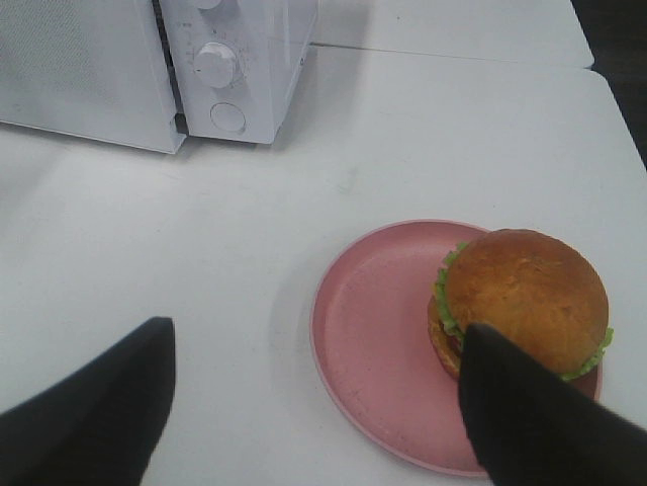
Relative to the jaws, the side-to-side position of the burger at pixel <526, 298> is 12.9cm right.
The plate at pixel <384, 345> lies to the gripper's right.
